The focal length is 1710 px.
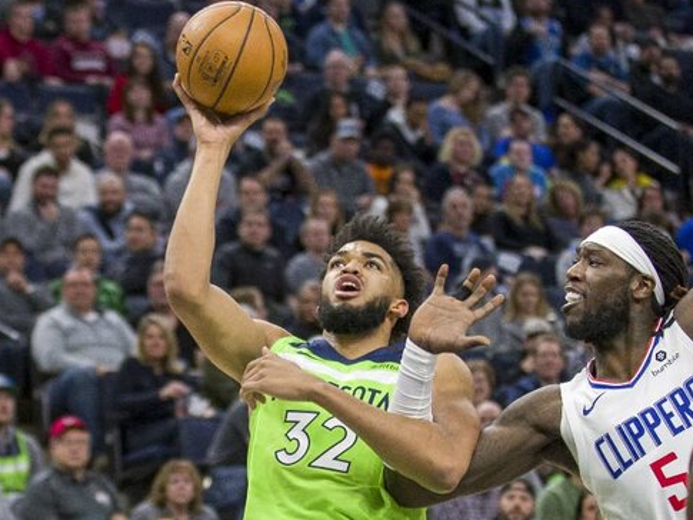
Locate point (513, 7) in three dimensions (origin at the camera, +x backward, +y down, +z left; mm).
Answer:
(-17915, -2637, -1748)

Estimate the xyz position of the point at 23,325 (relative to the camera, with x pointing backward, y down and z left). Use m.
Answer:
(-10.87, 0.41, 2.04)

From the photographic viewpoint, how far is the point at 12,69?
13.4 meters

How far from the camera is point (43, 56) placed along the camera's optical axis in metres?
13.9

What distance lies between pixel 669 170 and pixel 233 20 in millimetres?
11600

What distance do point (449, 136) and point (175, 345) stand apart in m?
4.52

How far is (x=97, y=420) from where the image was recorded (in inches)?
404

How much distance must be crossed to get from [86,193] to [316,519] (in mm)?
7630

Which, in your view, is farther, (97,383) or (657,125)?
(657,125)

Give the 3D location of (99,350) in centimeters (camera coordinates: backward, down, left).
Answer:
(-1067, 56, 154)

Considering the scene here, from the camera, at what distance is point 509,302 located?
12.3 metres

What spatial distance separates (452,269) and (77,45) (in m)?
3.70

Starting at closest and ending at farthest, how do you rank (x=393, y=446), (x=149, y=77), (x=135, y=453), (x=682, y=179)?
(x=393, y=446)
(x=135, y=453)
(x=149, y=77)
(x=682, y=179)

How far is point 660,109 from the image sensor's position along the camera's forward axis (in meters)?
17.4

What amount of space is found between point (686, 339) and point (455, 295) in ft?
2.16

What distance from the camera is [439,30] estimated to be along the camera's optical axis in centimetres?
1728

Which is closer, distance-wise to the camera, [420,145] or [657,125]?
[420,145]

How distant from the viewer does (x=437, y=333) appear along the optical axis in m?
4.55

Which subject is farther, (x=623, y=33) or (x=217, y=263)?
(x=623, y=33)

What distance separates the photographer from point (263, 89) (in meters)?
5.35

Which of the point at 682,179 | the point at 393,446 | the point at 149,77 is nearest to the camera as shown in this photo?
the point at 393,446

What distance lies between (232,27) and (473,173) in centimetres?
881

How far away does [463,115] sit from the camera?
15440 mm
